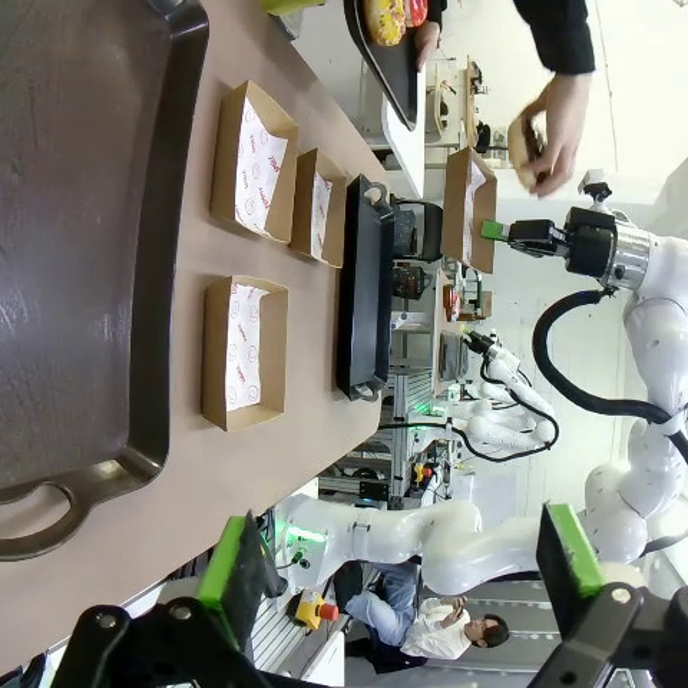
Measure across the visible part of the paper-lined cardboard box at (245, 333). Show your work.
Actual size ≈ 15.7 cm
Opposite edges: (242, 429), (247, 277)
Size in pixels = √((247 − 242)² + (429 − 277)²) = 152 px
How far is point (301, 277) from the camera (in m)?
0.684
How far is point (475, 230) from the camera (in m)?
0.646
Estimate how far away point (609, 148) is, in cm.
413.7
